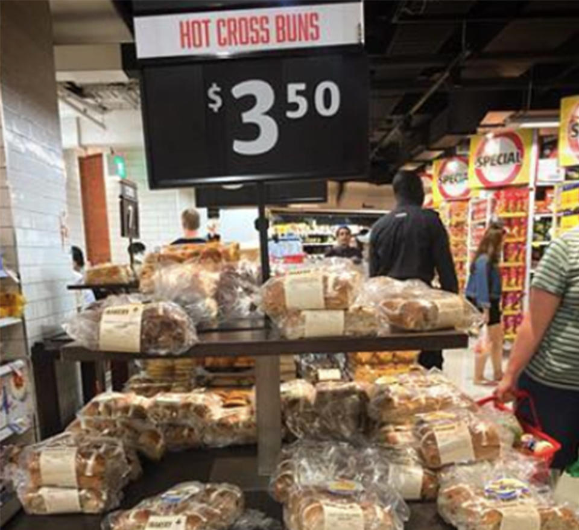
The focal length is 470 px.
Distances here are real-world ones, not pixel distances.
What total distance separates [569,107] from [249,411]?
16.1 ft

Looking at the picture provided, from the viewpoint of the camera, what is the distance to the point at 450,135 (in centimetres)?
713

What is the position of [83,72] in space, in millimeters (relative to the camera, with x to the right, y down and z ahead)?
(-1541, -1440, 3537)

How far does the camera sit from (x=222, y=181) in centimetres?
127

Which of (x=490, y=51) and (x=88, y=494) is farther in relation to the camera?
(x=490, y=51)

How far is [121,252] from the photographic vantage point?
916cm

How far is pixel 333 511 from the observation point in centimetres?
105

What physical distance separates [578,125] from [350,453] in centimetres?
468

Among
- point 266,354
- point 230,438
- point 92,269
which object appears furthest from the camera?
point 92,269

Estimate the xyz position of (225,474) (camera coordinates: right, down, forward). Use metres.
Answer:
(-0.19, 0.62, 1.41)

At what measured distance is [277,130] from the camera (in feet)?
4.10

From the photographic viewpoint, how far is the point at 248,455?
4.96 feet

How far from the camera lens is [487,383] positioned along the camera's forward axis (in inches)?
211

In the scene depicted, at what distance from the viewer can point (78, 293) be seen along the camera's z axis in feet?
10.4

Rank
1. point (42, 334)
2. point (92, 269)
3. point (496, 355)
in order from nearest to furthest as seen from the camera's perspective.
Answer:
1. point (42, 334)
2. point (92, 269)
3. point (496, 355)

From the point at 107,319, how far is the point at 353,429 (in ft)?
2.74

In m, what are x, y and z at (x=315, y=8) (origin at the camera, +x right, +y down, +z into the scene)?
(0.07, -0.66, 1.21)

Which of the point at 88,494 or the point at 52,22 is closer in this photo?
the point at 88,494

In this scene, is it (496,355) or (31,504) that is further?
(496,355)

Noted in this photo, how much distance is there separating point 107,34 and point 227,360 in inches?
71.3

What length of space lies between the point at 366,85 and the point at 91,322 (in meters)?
0.92

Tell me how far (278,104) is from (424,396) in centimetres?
101

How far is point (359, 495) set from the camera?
113cm
